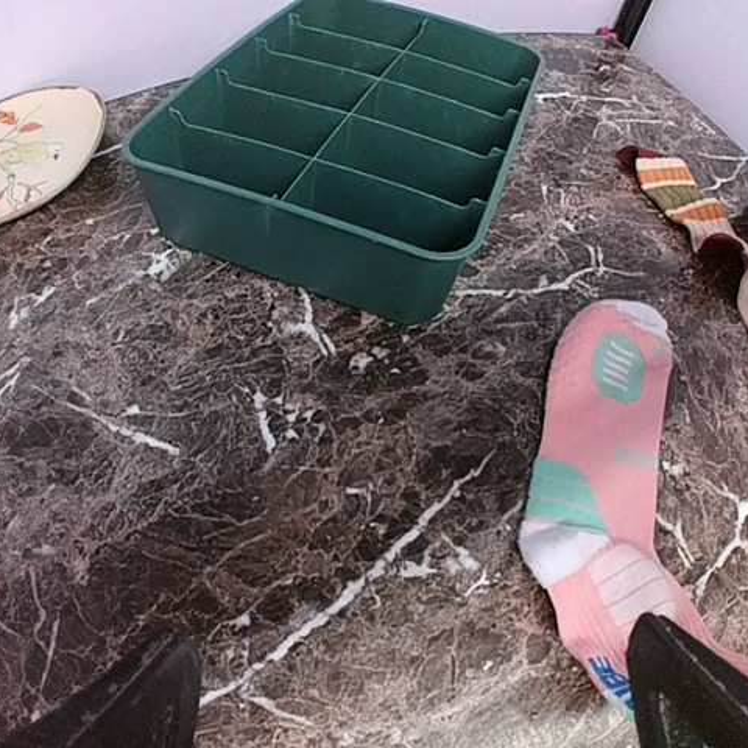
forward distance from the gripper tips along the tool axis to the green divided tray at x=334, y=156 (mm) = 314
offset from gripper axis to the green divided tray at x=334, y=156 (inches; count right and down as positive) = (-2.0, -3.3)
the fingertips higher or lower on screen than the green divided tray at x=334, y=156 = lower
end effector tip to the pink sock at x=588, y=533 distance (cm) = 21.6
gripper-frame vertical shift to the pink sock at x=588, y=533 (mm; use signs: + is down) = 107
